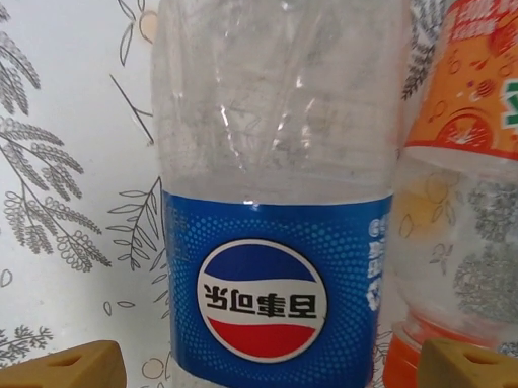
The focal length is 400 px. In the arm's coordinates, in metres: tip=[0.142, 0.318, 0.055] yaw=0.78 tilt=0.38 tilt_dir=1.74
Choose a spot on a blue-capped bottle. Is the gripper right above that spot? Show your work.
Blue-capped bottle: pixel (278, 68)
Where the gripper would land: (271, 360)
Gap right in the picture ≈ 0.012 m
Gap up in the picture ≈ 0.074 m
Picture right, in the arm's axes = (cos(yaw), sin(yaw)) = (cos(0.78), sin(0.78)) = (0.711, 0.703)
Picture up, in the arm's axes = (-sin(yaw), cos(yaw)) = (-0.703, 0.711)
Move = gap right · picture right + gap up · picture up = 0.012 · (0.711, 0.703) + 0.074 · (-0.703, 0.711) = (-0.043, 0.061) m
New position = tip + move = (0.142, 0.318) + (-0.043, 0.061) = (0.099, 0.379) m
Distance to move = √((-0.043)² + 0.061²) = 0.075 m
Lined up (within 0.02 m)? 0.075 ≥ 0.02, so no
